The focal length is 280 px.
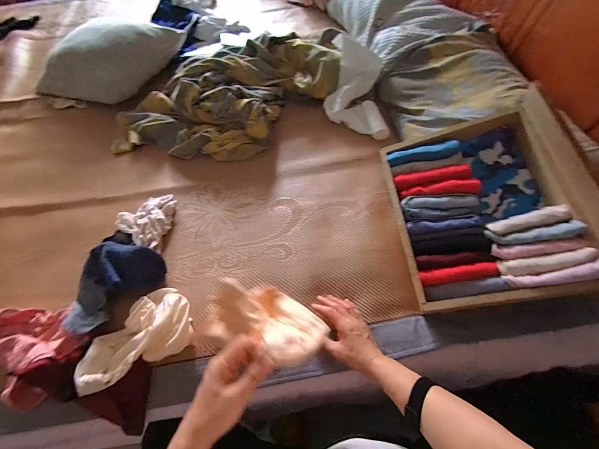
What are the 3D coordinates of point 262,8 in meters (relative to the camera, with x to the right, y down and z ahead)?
(-0.175, -1.005, 1.294)

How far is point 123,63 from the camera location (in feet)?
3.174

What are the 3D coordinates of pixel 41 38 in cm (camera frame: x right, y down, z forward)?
(-114.7, -82.7, 123.7)

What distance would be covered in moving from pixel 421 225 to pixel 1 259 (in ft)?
3.173

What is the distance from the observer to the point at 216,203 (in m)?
0.729

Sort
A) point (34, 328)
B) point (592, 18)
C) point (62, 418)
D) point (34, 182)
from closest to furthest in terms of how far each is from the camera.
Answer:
point (62, 418)
point (34, 328)
point (592, 18)
point (34, 182)

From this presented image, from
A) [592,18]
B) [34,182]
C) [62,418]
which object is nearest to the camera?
[62,418]

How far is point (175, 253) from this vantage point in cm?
64.1

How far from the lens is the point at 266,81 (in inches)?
33.78

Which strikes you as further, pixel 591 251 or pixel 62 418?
pixel 62 418

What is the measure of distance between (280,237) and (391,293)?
26.7cm

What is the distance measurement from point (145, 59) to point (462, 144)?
1.067 metres

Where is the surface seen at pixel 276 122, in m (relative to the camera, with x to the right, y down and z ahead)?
(-0.069, -0.303, 0.829)

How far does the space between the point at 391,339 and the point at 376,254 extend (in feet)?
0.564

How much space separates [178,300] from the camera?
21.27 inches

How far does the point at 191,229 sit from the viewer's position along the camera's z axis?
26.85 inches

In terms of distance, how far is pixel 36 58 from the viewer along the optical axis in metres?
1.171

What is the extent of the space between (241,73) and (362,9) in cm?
55.1

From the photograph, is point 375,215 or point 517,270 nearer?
point 517,270

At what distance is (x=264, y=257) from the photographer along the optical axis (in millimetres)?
618

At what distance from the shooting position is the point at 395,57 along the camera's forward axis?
2.800 feet

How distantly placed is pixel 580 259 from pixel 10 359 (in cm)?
100.7

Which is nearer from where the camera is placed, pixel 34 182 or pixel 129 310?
pixel 129 310
